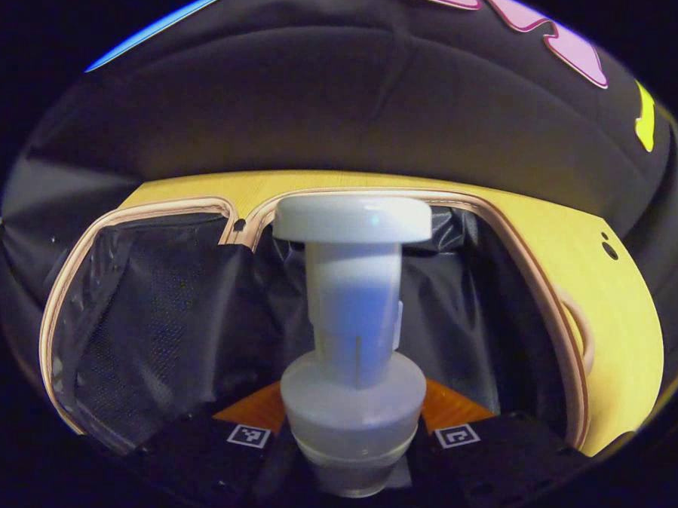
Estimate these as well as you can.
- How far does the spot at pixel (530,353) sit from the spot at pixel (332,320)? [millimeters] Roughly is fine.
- 162 millimetres.
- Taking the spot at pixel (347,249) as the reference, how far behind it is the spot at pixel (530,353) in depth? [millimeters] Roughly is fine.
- 64 millimetres.
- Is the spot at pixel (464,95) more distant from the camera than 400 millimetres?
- No.
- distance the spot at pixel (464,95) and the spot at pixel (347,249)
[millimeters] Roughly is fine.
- 290 millimetres.
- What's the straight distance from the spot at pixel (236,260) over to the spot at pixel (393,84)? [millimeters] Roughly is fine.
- 259 millimetres.
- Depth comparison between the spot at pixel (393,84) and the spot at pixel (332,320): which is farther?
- The spot at pixel (393,84).
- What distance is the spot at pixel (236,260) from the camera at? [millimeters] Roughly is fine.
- 165 millimetres.
